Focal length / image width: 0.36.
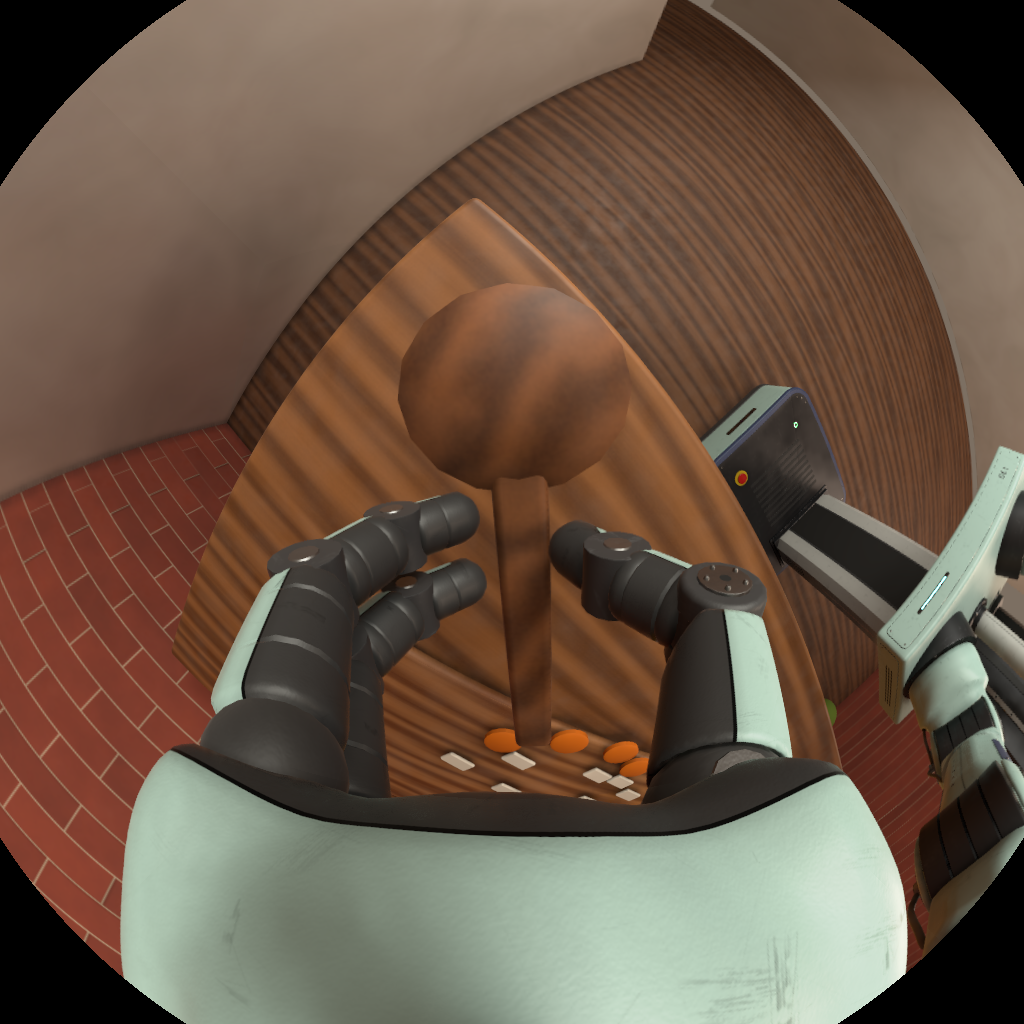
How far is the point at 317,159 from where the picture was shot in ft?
1.65

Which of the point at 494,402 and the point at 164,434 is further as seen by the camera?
the point at 164,434

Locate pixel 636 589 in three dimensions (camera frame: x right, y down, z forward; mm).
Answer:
(37, 23, 104)

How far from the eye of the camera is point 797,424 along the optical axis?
0.88m

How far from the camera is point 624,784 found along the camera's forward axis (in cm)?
44.4

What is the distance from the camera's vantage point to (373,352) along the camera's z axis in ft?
0.92

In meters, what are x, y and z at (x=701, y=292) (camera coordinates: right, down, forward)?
(0.656, -0.760, 0.990)

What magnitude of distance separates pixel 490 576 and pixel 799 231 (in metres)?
1.76

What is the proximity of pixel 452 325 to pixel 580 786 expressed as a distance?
2.060 feet

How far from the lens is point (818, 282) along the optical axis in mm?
906

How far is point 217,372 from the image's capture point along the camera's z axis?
900 mm

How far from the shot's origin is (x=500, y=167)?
85.9 centimetres

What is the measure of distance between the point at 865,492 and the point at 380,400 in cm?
205.8

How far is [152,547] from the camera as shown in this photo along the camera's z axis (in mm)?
647

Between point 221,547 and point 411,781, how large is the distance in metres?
0.46

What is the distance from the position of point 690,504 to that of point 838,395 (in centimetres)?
151.1

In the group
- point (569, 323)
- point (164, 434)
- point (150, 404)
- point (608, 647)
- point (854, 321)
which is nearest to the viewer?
point (569, 323)

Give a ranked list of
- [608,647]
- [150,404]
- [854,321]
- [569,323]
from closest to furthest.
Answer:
1. [569,323]
2. [608,647]
3. [150,404]
4. [854,321]

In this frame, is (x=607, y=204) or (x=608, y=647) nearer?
(x=608, y=647)

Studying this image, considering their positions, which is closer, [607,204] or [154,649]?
[154,649]

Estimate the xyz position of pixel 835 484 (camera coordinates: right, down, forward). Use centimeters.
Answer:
(114.8, -9.8, 93.8)

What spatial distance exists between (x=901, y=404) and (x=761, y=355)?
1046mm

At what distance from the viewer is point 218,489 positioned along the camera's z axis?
97.7 centimetres
